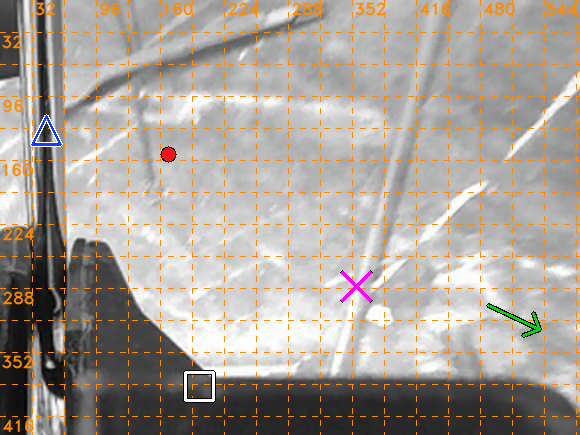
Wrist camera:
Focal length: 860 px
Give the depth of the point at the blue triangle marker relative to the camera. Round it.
About 13 cm.
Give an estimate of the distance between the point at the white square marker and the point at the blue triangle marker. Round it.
approx 11 cm
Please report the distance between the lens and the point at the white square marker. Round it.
Approximately 4 cm.
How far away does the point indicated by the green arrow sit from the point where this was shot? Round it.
The camera is 33 cm from the point indicated by the green arrow.
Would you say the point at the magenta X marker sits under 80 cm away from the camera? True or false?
True
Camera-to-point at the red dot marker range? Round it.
Roughly 38 cm.
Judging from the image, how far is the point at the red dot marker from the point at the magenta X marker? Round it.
Best guess: 10 cm.
